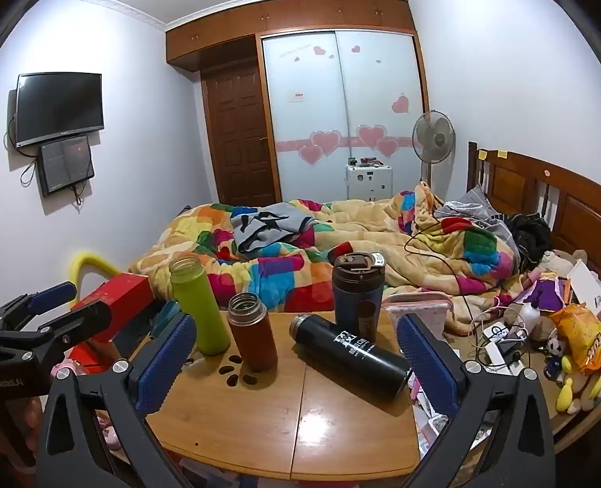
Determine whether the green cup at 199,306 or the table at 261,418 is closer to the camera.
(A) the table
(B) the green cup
A
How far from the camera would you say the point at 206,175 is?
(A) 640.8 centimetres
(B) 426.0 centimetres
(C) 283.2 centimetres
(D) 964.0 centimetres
C
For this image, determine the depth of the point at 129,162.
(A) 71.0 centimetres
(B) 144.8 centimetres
B
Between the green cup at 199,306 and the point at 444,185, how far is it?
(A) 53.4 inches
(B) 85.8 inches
B
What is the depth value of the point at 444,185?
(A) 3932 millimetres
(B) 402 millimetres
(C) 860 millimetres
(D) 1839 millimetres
D
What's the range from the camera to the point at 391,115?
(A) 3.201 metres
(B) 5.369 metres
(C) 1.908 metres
C
